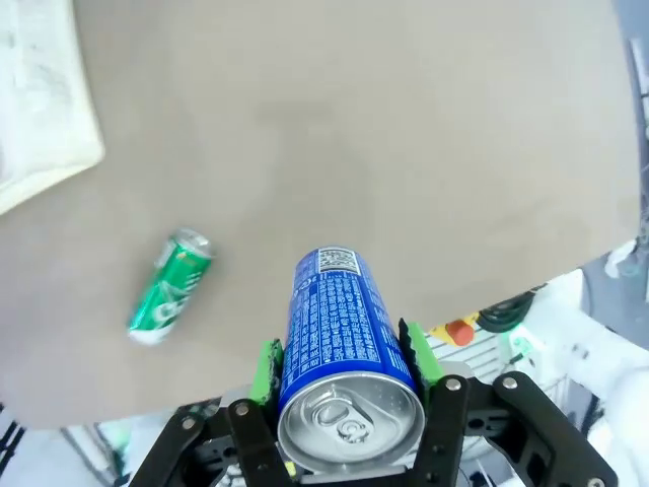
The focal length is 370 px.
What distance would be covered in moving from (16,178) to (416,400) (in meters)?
0.48

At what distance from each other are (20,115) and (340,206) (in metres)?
0.41

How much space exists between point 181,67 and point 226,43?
2.21 inches

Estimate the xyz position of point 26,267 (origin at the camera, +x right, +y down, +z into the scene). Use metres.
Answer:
(-0.394, 0.023, 0.371)

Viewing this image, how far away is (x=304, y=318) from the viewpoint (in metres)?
0.14

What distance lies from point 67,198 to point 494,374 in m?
0.82

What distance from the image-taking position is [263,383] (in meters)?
0.12

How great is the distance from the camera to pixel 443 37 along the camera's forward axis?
0.38m

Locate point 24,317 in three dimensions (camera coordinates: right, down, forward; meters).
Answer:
(-0.423, 0.094, 0.387)

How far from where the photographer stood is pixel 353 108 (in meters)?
0.39

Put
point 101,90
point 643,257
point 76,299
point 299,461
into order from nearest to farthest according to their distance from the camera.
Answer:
point 299,461 < point 101,90 < point 76,299 < point 643,257

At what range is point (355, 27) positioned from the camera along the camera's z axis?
36.1cm

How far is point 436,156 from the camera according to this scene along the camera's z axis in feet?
1.38

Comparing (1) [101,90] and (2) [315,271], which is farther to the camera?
(1) [101,90]

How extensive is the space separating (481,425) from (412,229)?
35.5 cm

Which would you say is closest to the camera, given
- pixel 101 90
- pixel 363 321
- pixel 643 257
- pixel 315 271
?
pixel 363 321

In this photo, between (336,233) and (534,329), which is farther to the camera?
(534,329)

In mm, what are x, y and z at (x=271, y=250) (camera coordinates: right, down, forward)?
(-62, 0, 421)

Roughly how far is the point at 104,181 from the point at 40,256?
14.3cm

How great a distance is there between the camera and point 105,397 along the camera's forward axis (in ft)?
1.44

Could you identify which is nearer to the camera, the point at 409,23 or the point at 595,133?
the point at 409,23

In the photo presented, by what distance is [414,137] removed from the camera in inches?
16.10

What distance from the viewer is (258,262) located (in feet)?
1.39
